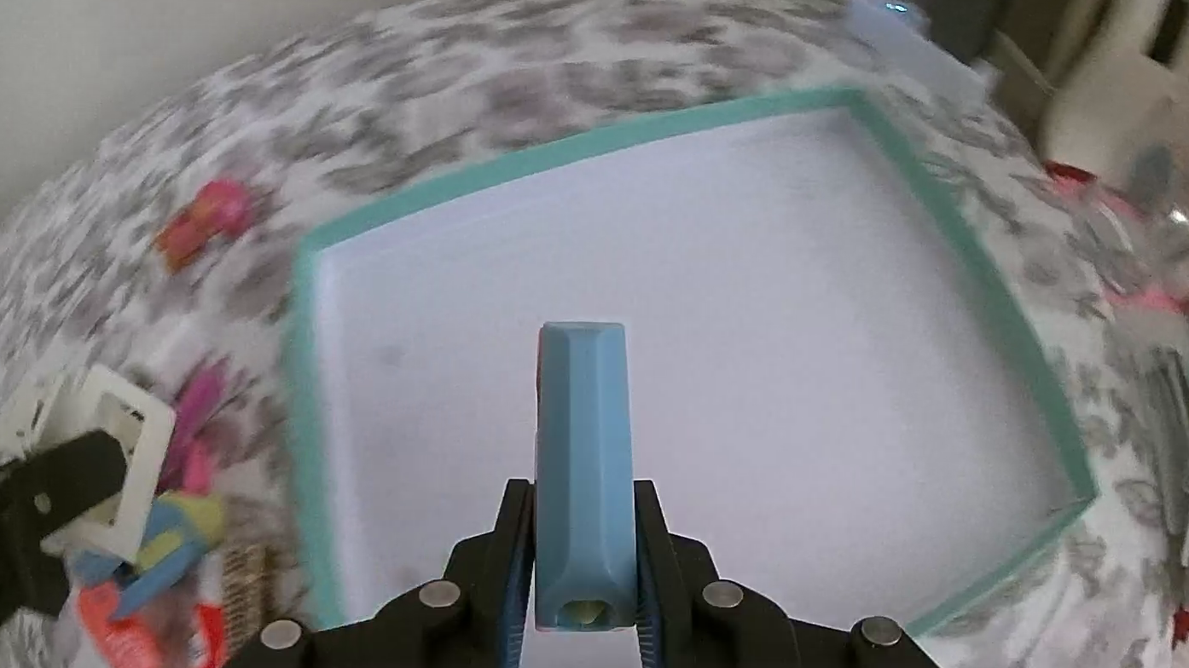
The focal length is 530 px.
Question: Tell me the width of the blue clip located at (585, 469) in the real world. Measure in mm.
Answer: Probably around 18 mm.

